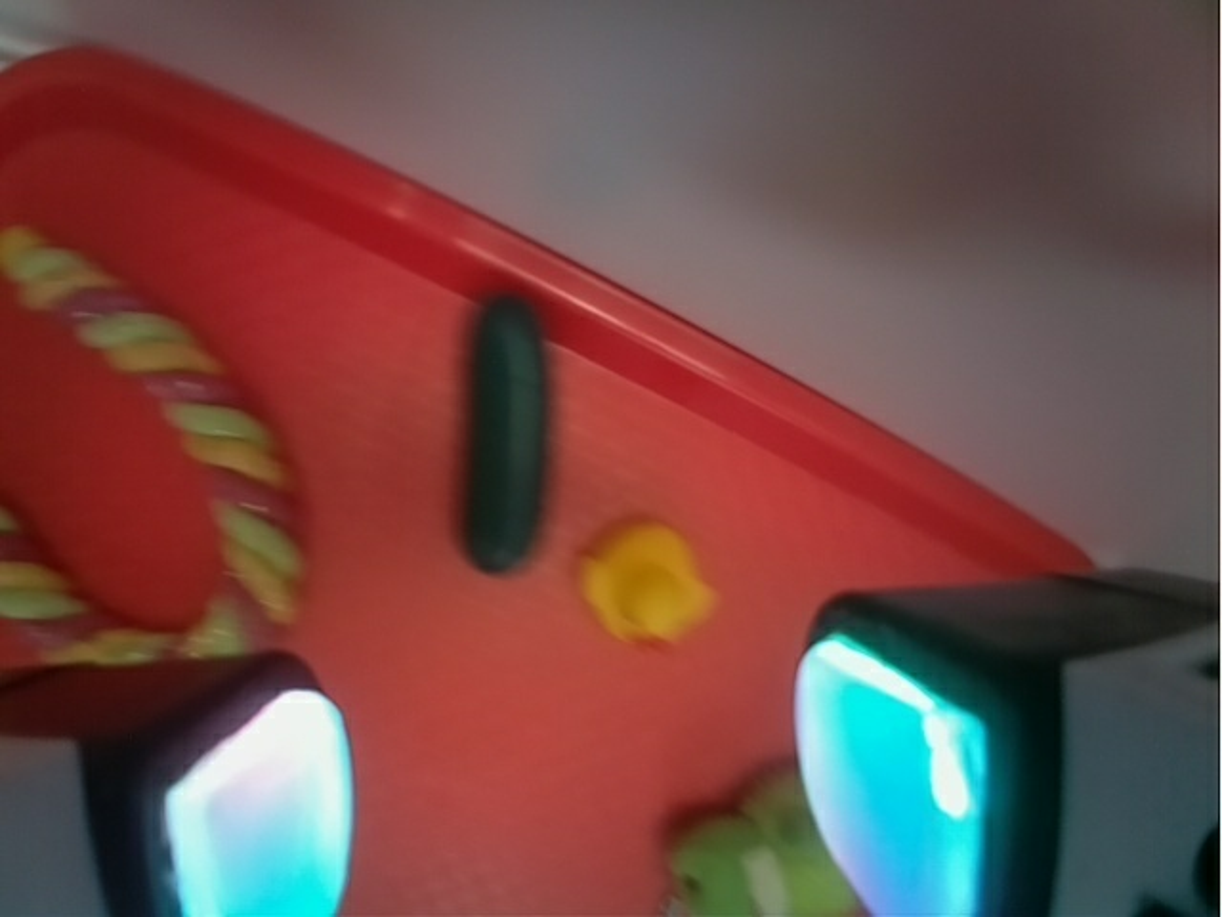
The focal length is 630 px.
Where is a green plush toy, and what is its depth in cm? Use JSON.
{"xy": [757, 860], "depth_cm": 18.4}
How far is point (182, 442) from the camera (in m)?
0.166
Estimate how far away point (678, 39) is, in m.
0.184
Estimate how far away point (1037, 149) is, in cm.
20.7
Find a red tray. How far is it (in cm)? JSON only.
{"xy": [531, 746], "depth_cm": 18.9}
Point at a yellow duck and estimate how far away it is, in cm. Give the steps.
Location: (642, 587)
Endpoints: (612, 533), (678, 636)
Size in the image = √((678 − 612)² + (636 − 533)²) = 122 px
Physical size ≈ 3.7 cm
Depth = focal length × physical size ÷ size in the image = 630 × 3.7 ÷ 122 = 19.1 cm
